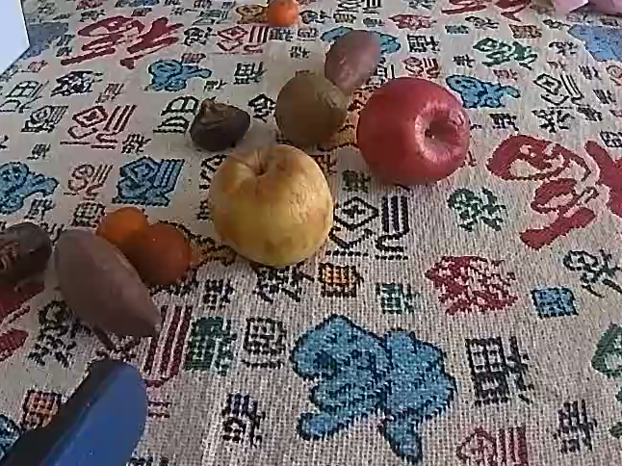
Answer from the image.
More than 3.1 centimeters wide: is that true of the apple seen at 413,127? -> Yes.
